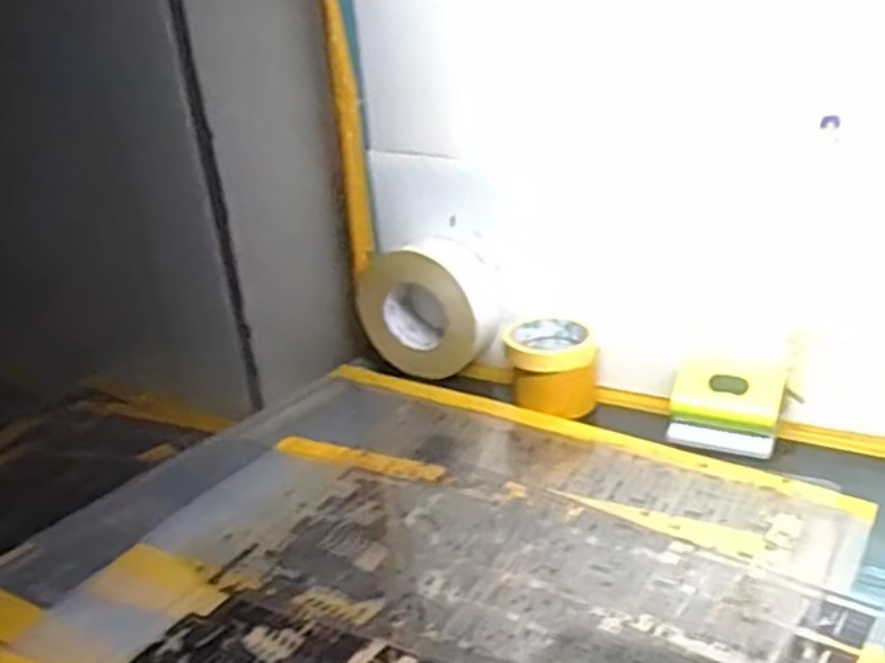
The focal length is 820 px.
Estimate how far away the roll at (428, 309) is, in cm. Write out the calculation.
Opposite edges: (356, 309), (500, 309)
Real size ≈ 15.5 cm
Size in the image = 500 - 356 = 144 px
Depth = focal length · real size / size in the image = 820 · 15.5 / 144 = 88.3 cm
